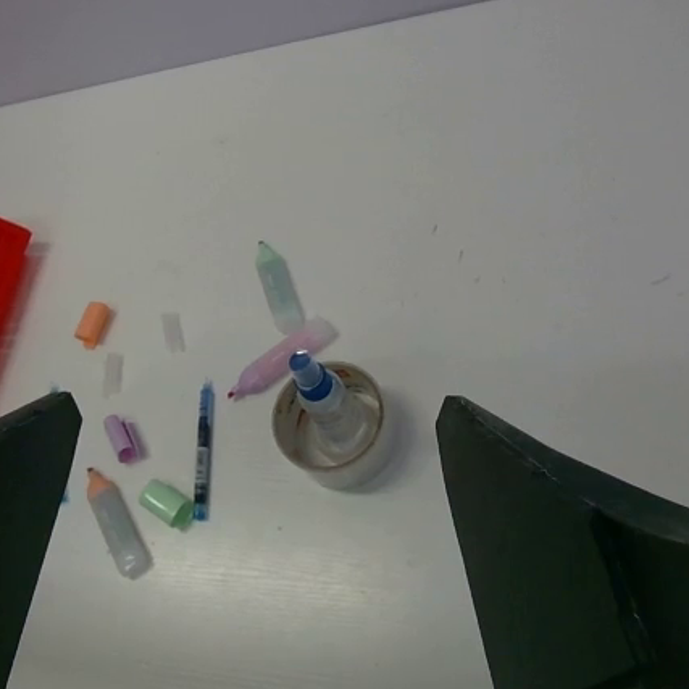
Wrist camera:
- the pink marker located at column 317, row 333 lateral offset from the jaws: 36 mm right
- the blue pen left or right of hand: Left
- TCP approach offset of the pink marker located at column 317, row 333: 262 mm
